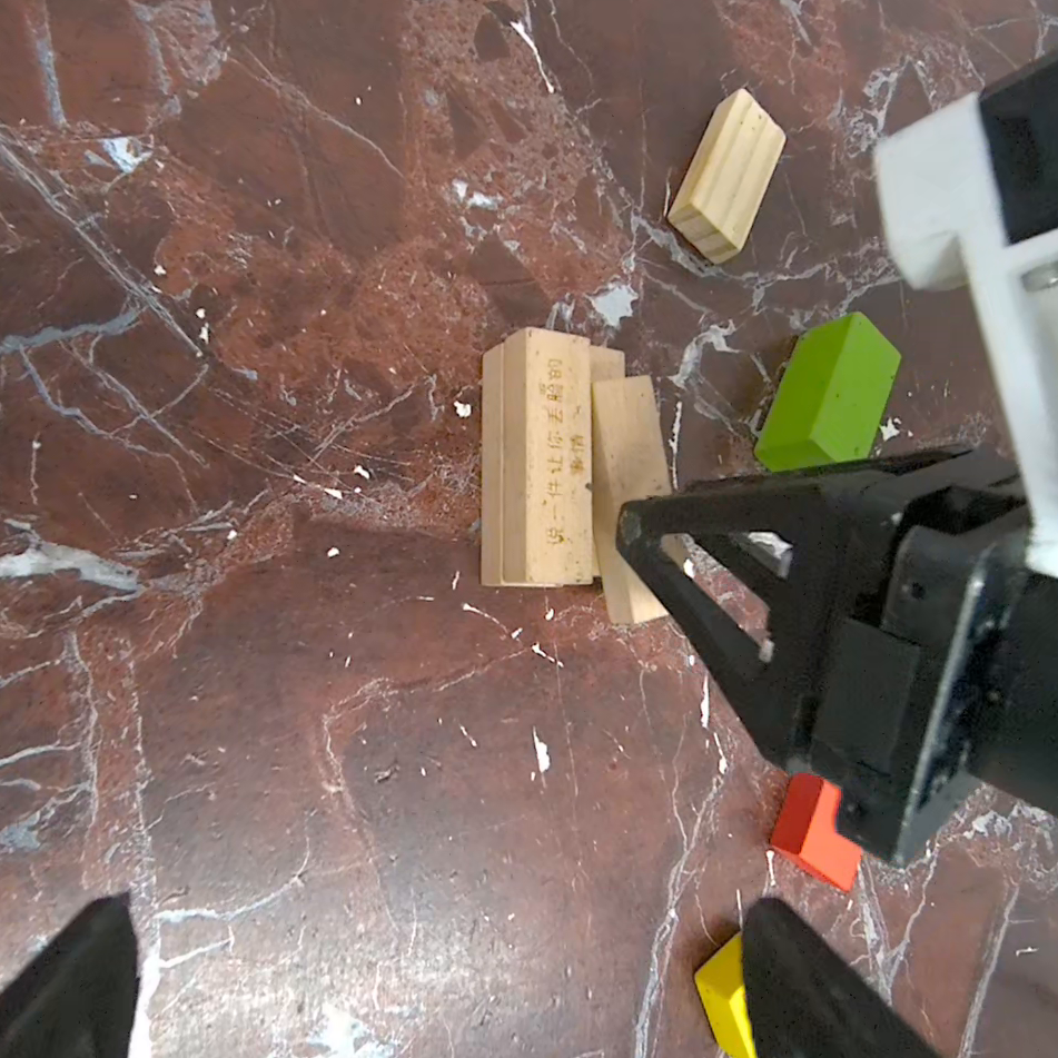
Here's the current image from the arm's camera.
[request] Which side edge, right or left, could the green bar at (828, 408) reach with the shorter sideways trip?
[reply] right
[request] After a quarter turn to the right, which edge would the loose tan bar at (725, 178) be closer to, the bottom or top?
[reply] bottom
